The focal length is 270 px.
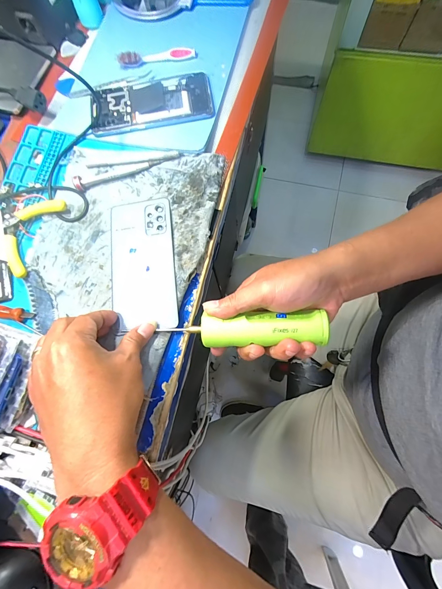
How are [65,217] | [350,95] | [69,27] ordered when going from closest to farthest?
[65,217], [69,27], [350,95]

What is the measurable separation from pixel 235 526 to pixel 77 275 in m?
1.061

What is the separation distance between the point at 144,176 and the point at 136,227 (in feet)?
0.230

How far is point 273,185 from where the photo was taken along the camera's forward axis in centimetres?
125.1

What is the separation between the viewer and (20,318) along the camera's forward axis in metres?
0.296

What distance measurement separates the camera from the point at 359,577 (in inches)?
31.41

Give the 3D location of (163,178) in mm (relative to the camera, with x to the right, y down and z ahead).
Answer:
(-71, -142, 329)

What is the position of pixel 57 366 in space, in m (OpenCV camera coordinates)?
(-0.122, 0.054, 0.201)

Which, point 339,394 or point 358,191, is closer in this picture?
point 339,394

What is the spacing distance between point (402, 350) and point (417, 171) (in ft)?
4.030

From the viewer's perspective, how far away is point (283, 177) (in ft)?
4.066

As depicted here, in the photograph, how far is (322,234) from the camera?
1.358 m

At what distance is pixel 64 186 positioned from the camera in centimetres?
33.6

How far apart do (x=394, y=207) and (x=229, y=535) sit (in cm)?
147.4

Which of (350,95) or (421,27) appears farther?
(350,95)

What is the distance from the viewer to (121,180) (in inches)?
13.19

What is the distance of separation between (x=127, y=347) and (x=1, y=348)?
12.1cm

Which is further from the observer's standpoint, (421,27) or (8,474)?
(421,27)

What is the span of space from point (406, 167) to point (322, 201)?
0.362 m

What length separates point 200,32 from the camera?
41.8 centimetres

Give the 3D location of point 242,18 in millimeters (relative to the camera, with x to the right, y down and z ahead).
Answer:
(32, -414, 404)

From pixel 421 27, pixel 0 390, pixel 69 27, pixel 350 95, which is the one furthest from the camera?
pixel 350 95

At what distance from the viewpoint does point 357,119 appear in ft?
3.405
